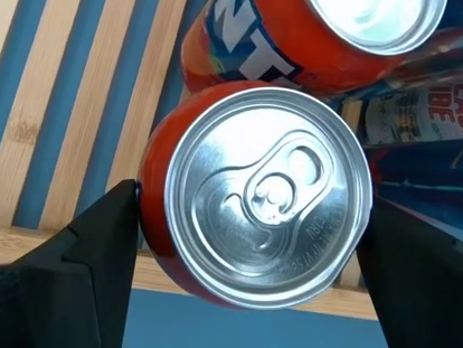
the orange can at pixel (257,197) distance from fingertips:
2.5 cm
